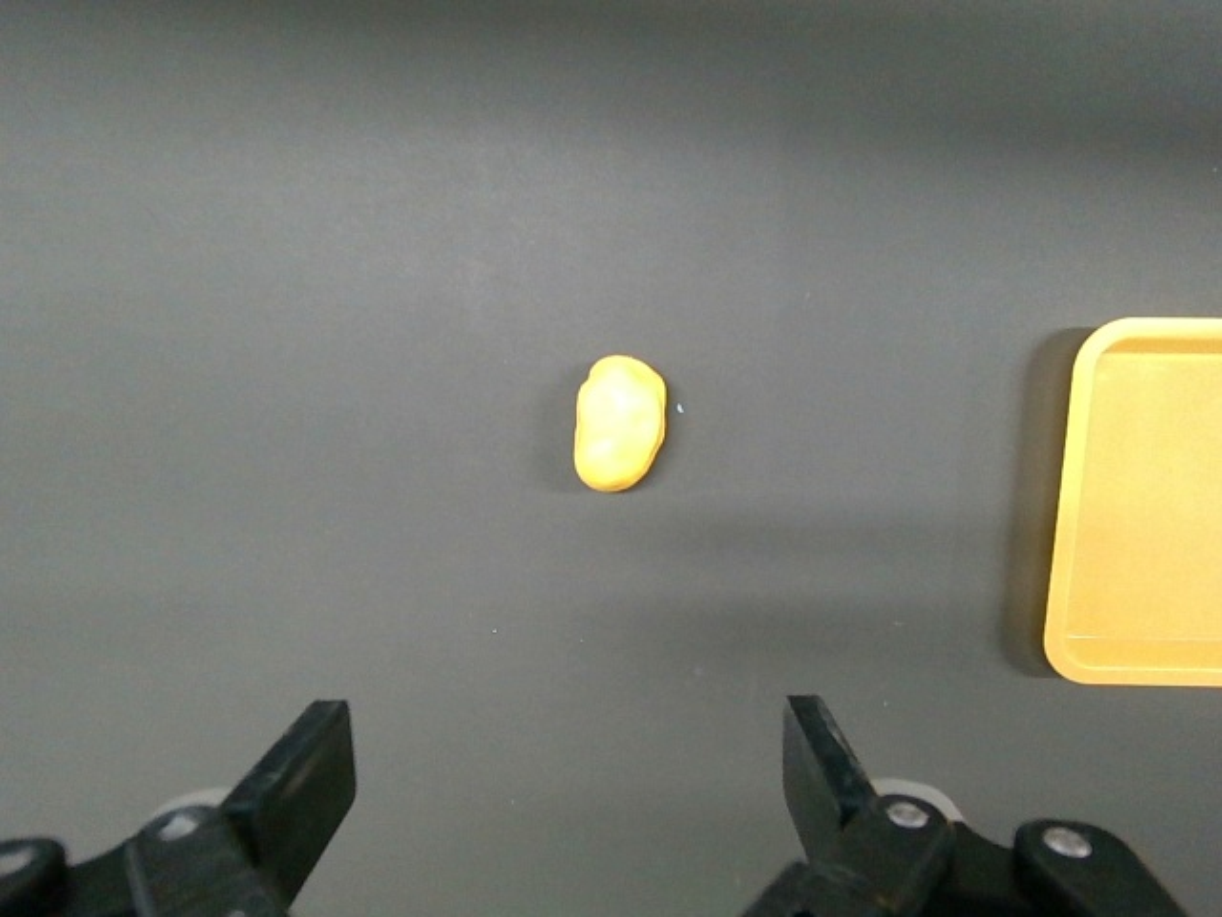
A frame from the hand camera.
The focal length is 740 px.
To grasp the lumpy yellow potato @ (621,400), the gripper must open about 58 mm.
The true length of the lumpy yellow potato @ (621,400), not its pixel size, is 91 mm.
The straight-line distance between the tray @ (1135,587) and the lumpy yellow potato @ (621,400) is 411 mm.
